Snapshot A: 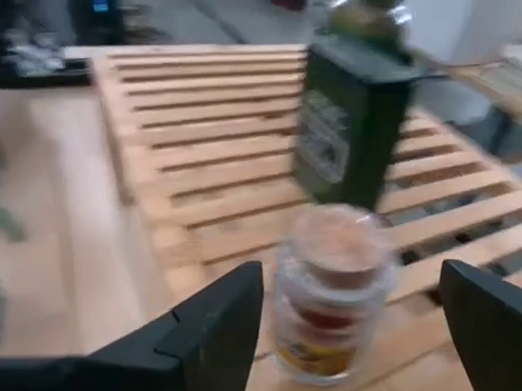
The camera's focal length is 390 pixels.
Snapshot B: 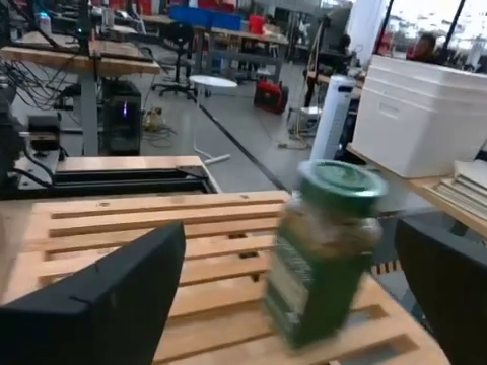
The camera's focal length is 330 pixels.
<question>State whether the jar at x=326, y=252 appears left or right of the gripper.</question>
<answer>Right.</answer>
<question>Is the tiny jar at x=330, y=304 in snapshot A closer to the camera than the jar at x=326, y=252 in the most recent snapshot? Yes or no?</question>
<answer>Yes.</answer>
